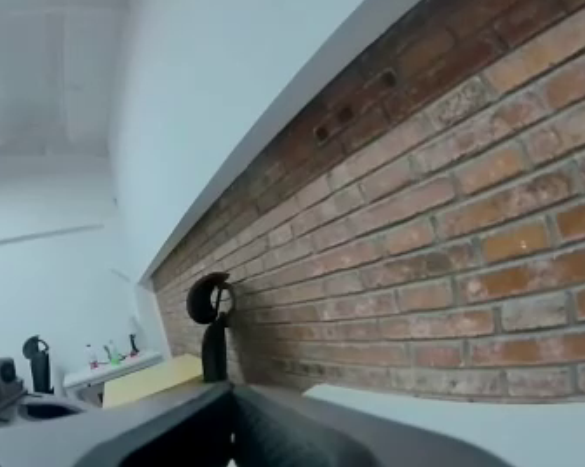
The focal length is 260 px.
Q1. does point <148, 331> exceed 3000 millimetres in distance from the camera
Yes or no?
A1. No

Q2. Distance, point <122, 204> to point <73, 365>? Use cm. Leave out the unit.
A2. 140.5

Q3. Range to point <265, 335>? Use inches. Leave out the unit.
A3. 33.9

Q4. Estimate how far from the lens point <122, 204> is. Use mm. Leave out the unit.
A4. 1969

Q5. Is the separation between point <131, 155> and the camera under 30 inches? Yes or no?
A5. No

